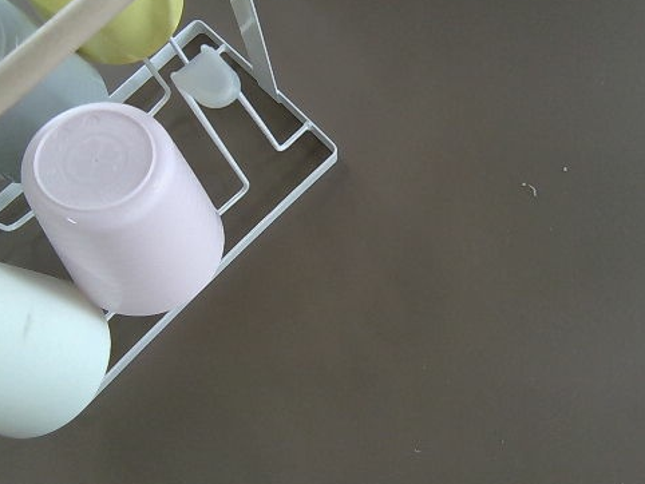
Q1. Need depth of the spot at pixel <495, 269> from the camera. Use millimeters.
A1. 386 millimeters

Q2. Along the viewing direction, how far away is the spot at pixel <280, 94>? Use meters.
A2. 0.404 meters

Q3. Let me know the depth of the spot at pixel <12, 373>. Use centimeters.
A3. 24.5 centimeters

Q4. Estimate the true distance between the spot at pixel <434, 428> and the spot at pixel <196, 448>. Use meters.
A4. 0.141 meters

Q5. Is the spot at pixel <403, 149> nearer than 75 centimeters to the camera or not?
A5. yes

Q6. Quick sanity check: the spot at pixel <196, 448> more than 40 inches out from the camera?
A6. no

